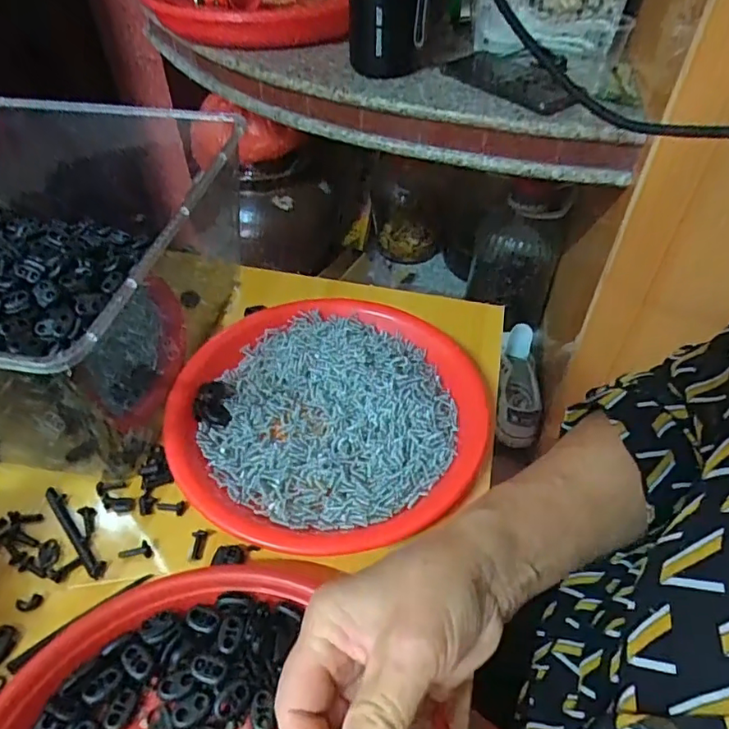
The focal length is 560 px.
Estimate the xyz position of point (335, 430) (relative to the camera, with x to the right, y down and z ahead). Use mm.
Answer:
(-21, 48, 410)

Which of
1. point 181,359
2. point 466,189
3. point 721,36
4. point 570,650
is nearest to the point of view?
point 570,650

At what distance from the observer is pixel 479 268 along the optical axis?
1.203 m

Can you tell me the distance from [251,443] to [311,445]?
1.74 inches

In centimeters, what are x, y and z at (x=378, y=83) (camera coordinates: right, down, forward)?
(1.7, -32.7, 64.9)

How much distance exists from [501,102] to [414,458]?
45.6 cm

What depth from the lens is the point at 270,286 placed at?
1.833 feet

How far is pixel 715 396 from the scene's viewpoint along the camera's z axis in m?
0.294

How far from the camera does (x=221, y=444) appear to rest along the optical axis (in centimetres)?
40.0

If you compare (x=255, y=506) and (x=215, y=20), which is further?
(x=215, y=20)

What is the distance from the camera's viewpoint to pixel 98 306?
43.7cm

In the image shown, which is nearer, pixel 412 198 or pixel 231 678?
pixel 231 678

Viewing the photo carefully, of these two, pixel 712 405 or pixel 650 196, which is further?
pixel 650 196

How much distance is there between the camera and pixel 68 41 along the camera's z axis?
98.0 cm

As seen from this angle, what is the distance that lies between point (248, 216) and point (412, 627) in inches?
36.15

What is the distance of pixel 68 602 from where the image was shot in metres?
0.333

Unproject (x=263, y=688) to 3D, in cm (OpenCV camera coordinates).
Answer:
(-5.4, 17.1, 29.5)

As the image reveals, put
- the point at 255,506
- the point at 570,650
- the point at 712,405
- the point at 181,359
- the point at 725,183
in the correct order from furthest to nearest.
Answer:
the point at 725,183, the point at 181,359, the point at 255,506, the point at 570,650, the point at 712,405

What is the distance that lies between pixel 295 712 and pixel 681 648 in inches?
5.88

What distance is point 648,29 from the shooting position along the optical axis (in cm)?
79.1

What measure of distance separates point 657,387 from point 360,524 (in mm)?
204

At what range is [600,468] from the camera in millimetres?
308

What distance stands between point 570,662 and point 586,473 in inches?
4.58
